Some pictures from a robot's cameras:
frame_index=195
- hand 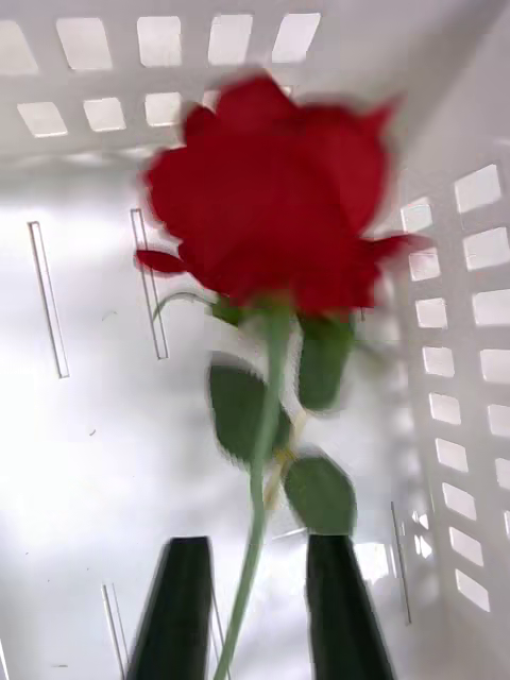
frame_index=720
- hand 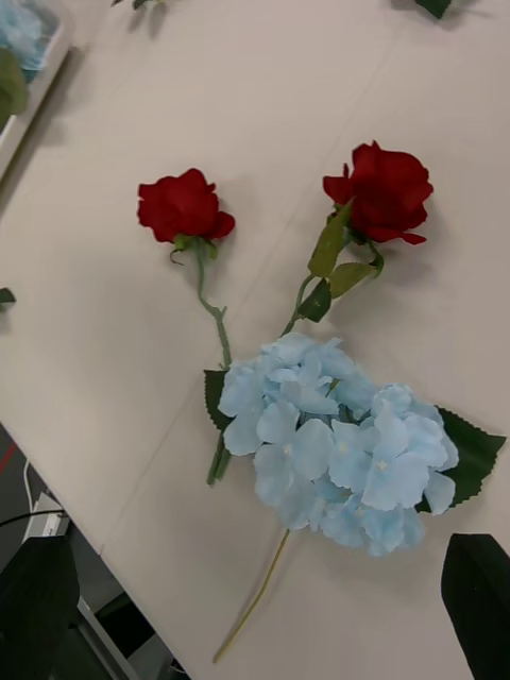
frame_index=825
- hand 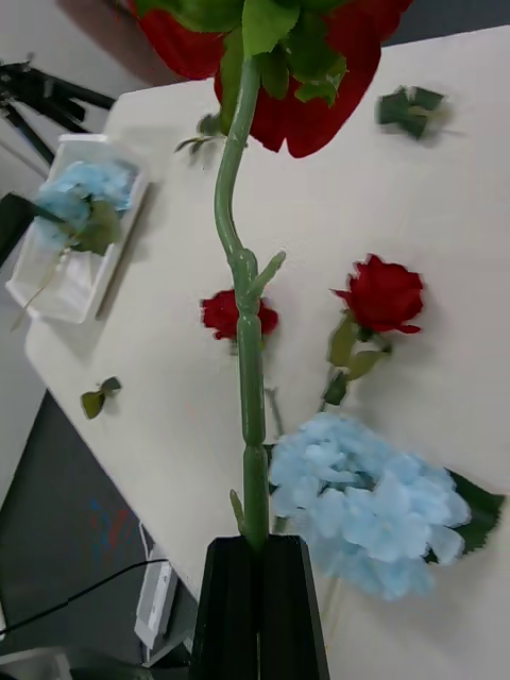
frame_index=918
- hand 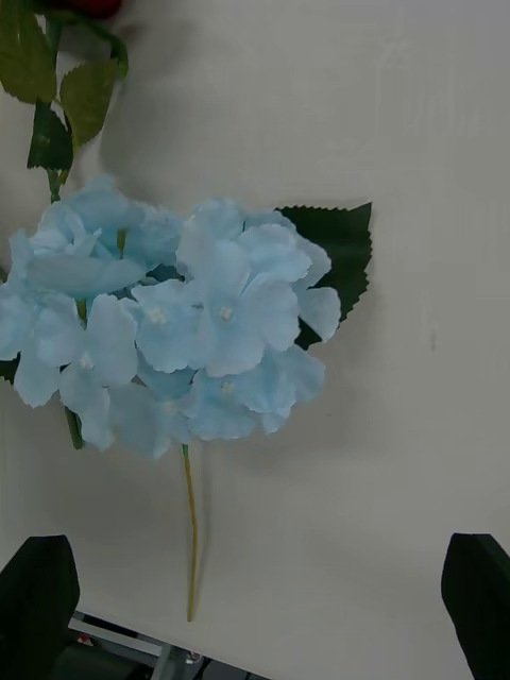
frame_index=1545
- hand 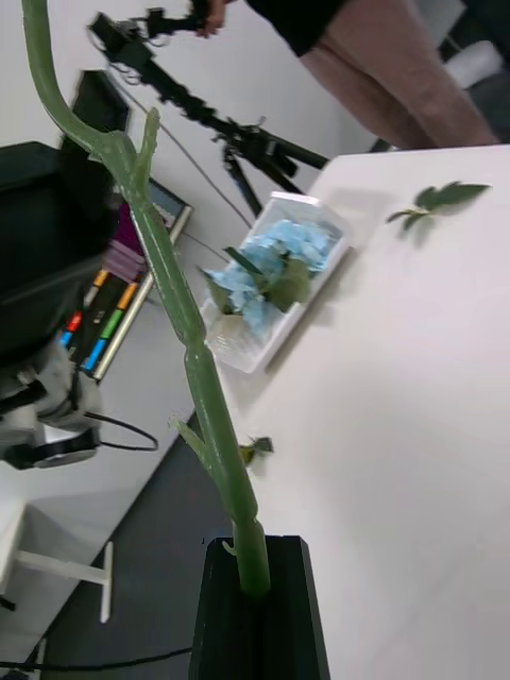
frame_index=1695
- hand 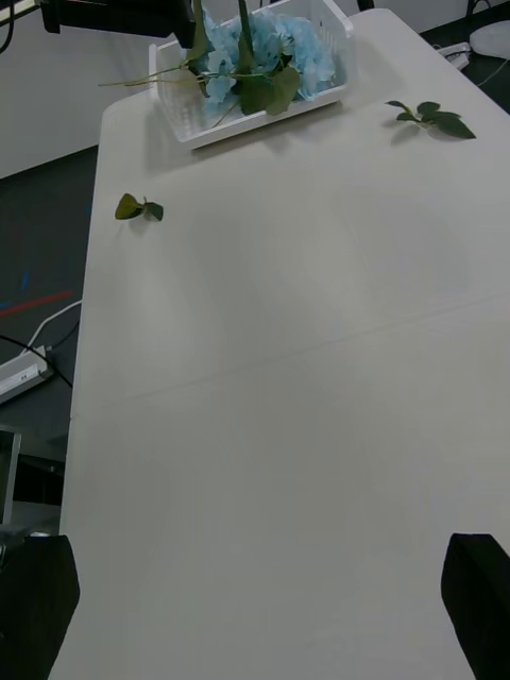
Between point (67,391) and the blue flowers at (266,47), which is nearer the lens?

blue flowers at (266,47)

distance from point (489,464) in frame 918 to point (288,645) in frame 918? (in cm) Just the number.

17.8

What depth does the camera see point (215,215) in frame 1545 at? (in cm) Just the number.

246.3

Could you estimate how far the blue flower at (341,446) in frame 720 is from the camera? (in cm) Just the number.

24.5

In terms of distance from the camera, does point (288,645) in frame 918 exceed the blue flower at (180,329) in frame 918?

Yes

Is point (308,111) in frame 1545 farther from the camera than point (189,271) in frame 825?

Yes

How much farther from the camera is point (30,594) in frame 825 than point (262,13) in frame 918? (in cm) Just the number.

211.5

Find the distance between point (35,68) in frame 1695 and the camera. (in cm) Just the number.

215.5

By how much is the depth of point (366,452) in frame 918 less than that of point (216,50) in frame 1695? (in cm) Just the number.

53.8

